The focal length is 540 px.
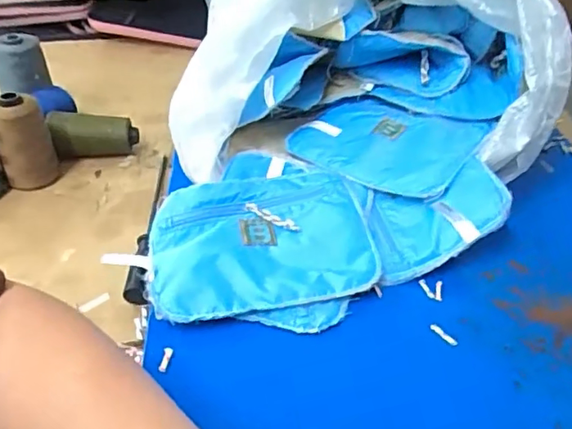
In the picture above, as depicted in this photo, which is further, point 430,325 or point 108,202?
point 108,202

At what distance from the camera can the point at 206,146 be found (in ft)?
1.972

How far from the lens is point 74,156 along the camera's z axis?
0.756 meters

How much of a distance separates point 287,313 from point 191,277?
0.097 m

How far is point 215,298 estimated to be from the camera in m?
0.498

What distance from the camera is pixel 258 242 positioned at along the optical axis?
1.820 feet

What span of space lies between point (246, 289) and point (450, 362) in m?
0.196

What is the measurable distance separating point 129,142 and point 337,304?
0.395 meters

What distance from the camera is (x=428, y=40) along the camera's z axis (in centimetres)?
65.4

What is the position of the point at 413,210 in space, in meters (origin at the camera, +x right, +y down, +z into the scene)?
(0.134, -0.004, 0.560)

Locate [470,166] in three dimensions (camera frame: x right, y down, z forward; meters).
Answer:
(0.196, -0.051, 0.564)

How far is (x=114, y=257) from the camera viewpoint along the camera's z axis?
0.505 m

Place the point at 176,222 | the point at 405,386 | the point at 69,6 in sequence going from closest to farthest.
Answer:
1. the point at 405,386
2. the point at 176,222
3. the point at 69,6

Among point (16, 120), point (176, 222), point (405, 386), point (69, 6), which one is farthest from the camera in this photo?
point (69, 6)

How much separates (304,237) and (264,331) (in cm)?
11.3

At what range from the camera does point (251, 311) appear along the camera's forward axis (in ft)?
1.621

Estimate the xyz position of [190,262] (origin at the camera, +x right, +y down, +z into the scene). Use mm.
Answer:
(-92, 46, 524)

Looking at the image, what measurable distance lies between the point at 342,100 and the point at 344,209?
196mm

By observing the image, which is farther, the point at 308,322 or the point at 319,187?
the point at 319,187

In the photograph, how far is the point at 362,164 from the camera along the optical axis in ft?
2.048

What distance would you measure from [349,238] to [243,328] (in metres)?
0.143

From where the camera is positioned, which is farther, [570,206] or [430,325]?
[570,206]

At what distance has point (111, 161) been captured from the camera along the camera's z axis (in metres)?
0.752
